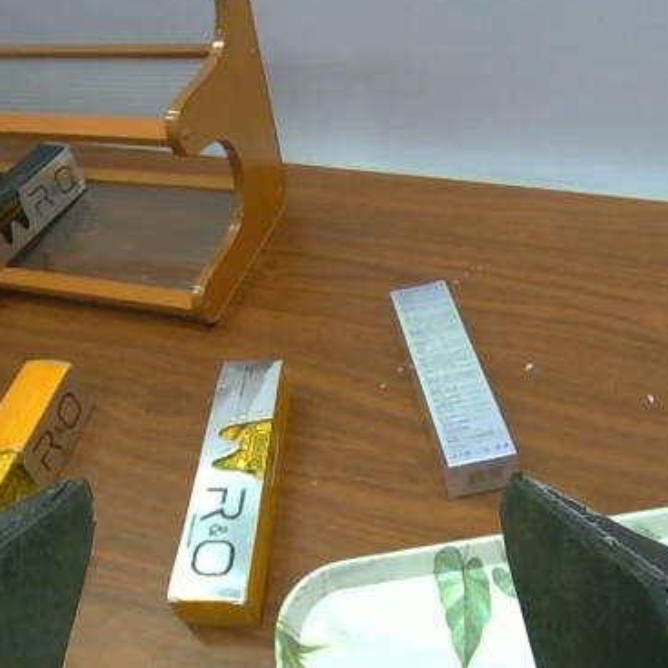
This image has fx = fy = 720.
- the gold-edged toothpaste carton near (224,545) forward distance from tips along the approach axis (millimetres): 129
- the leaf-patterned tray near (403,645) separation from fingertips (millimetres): 292
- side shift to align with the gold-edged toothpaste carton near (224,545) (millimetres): left 45
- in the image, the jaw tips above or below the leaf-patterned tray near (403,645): above
